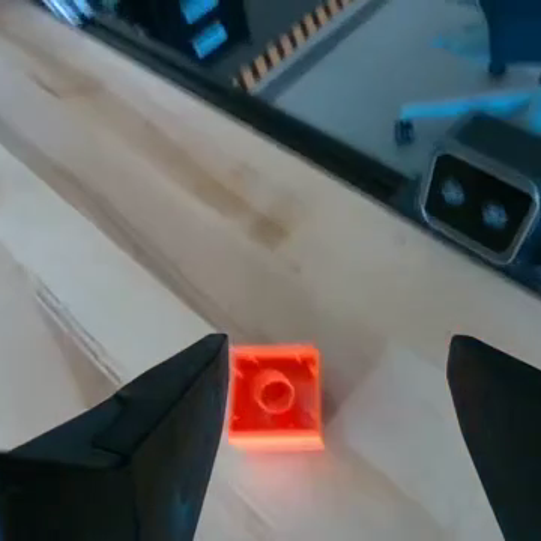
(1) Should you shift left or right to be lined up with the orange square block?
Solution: Left
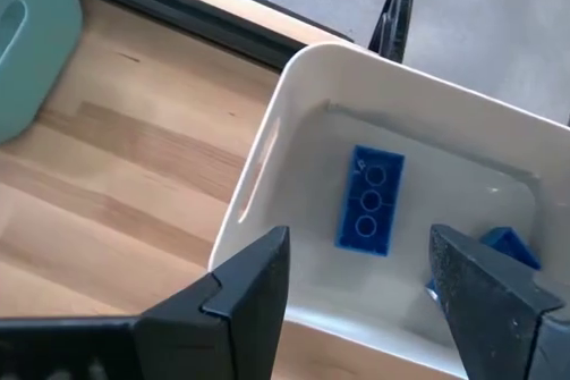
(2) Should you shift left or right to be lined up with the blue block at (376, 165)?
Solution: Right
